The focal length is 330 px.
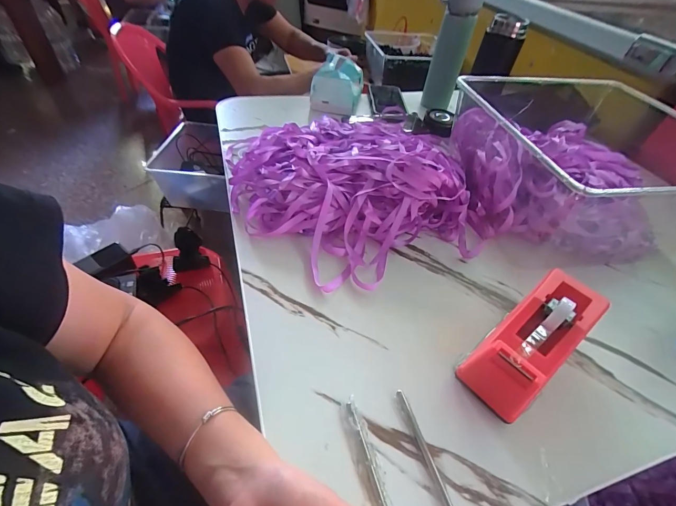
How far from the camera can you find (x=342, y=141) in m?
0.493

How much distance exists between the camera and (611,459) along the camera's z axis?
29.2 centimetres

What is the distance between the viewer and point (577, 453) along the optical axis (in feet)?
0.961

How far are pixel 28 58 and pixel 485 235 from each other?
2.801m

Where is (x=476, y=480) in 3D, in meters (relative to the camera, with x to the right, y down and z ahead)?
(0.112, 0.185, 0.271)

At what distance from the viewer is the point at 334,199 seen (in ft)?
1.428

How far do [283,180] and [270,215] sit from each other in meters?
0.050

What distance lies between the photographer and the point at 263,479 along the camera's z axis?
8.82 inches

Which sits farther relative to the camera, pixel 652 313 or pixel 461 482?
pixel 652 313

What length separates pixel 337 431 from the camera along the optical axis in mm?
283

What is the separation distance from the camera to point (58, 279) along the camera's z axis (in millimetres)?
229

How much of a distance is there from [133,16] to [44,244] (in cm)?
173.9

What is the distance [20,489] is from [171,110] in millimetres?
1226

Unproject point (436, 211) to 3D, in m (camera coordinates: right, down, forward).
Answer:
(0.142, -0.061, 0.480)

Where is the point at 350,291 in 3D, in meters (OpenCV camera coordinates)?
(0.015, 0.046, 0.388)

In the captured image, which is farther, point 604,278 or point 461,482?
point 604,278

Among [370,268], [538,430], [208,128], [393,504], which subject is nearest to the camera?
[393,504]

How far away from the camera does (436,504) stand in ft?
0.840

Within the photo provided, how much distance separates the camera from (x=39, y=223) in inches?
8.69

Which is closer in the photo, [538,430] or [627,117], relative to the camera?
[538,430]

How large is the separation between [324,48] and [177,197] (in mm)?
733

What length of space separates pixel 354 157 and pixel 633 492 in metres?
0.646

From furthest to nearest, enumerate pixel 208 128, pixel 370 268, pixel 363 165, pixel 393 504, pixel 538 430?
pixel 208 128 > pixel 363 165 > pixel 370 268 > pixel 538 430 > pixel 393 504
